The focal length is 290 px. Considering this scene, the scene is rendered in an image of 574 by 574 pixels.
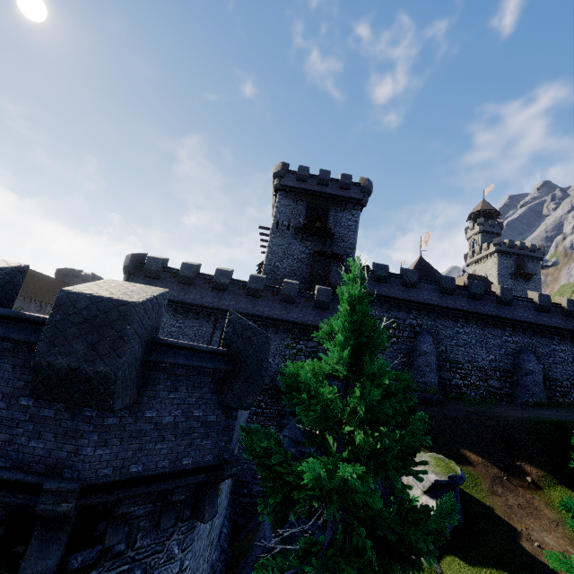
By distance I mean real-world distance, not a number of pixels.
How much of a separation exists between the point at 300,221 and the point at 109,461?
2975 cm

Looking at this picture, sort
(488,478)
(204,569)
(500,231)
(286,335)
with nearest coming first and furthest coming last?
(204,569), (488,478), (286,335), (500,231)

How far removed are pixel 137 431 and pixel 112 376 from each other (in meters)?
1.63

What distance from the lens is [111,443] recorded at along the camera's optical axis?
16.9ft

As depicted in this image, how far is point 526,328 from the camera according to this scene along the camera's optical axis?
29.0 metres

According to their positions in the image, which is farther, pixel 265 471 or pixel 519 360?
pixel 519 360

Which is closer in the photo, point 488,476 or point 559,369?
point 488,476

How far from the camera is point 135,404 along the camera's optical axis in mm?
5477

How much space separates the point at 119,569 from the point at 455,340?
30546 millimetres

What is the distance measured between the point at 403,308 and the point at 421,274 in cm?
1964

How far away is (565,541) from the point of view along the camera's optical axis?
11.5 m

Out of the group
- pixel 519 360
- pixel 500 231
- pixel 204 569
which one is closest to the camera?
pixel 204 569

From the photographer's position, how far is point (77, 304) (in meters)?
4.78

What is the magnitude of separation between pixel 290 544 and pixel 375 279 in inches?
859

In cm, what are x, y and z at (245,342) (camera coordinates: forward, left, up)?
(717, 104, -138)

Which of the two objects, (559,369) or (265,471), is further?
(559,369)

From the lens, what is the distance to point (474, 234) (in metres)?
76.1

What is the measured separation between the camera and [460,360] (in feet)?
92.5

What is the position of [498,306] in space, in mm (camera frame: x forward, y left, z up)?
(29234, -21515, -1964)

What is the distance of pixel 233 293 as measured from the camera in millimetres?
25109

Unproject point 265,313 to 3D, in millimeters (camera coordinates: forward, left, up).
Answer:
(24859, 1903, -2292)

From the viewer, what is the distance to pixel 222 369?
6707mm

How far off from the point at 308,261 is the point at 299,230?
3.61 meters
